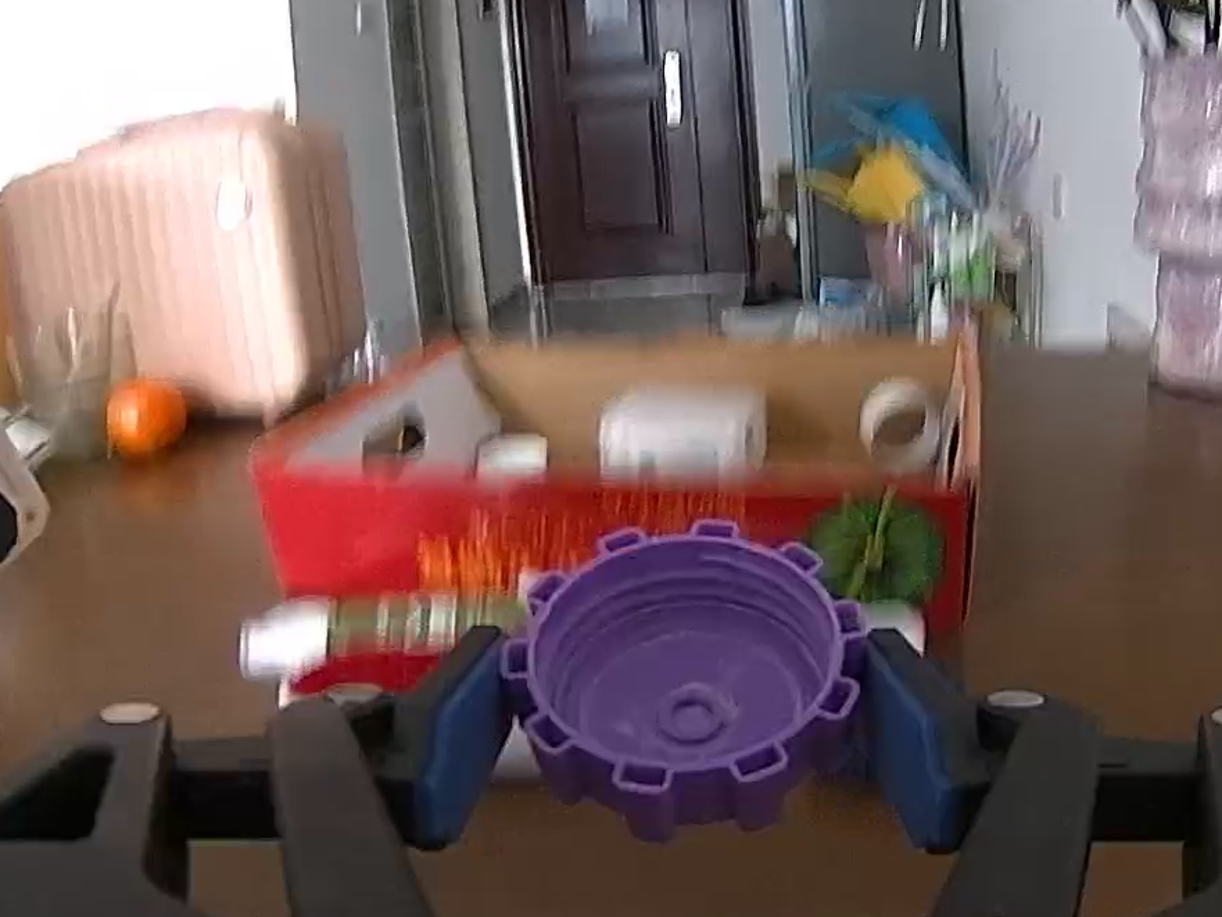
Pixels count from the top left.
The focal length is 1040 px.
Operator: Hey, how wide's the purple cap at <678, 679>?
Robot: 4.5 cm
Operator: What distance separates the purple cap at <678, 679> from the pink suitcase at <215, 222>?
Robot: 71.4 cm
Operator: From this vantage point, how far off is the pink suitcase at <215, 222>?
Robot: 72.8 cm
Operator: From the camera, how far is the box at <371, 491>?
Robot: 44.2 cm
